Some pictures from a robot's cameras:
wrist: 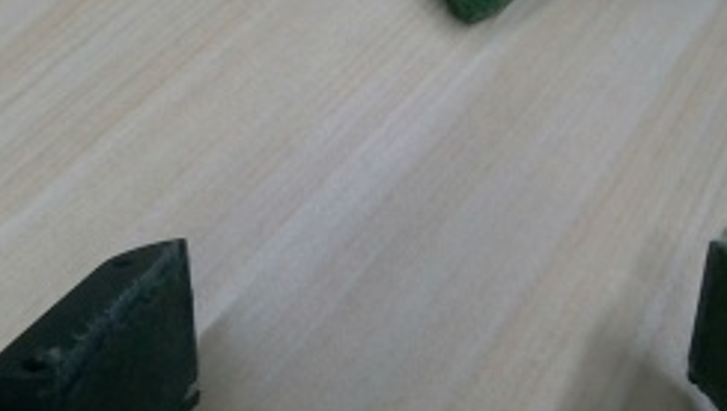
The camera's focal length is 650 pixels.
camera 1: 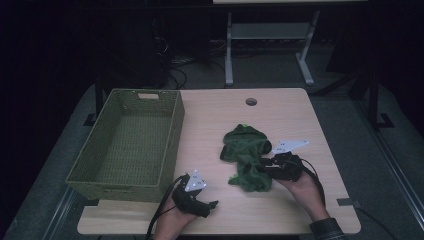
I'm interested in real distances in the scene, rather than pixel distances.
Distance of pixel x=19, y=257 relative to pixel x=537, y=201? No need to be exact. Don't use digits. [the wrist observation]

Nine centimetres.

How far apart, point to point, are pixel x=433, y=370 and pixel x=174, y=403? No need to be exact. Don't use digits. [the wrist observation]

Four centimetres.

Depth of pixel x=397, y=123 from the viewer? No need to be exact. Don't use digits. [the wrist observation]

Thirteen centimetres.

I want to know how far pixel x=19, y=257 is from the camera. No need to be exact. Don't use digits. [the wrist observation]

Eleven centimetres.

